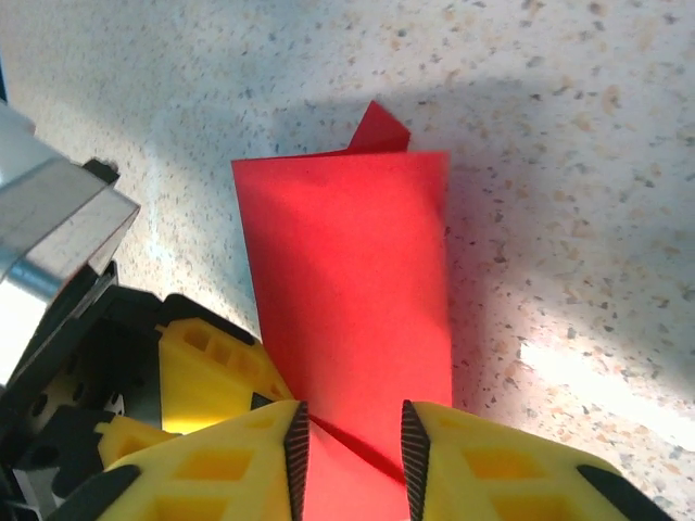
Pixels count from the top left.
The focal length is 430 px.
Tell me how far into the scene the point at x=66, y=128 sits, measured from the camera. About 37.9 cm.
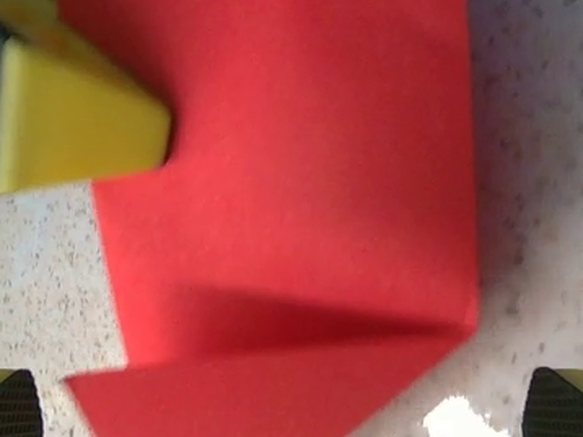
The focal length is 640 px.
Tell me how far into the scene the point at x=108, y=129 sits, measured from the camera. About 13.9 cm.
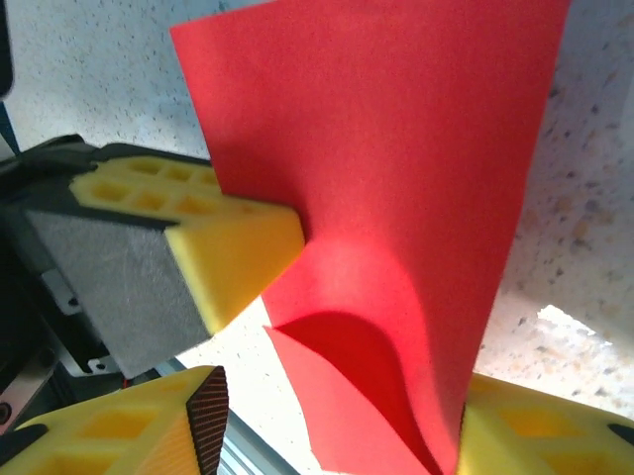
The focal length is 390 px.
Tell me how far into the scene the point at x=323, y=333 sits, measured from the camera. About 13.1 cm.
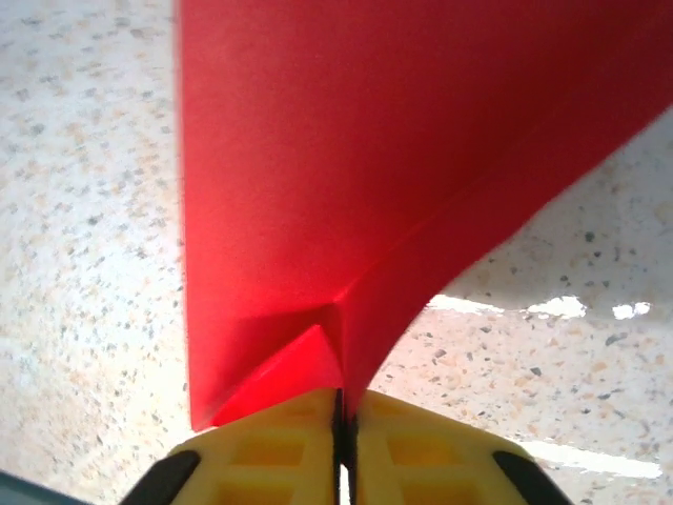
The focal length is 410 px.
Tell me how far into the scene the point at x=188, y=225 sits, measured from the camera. About 13.7 cm.
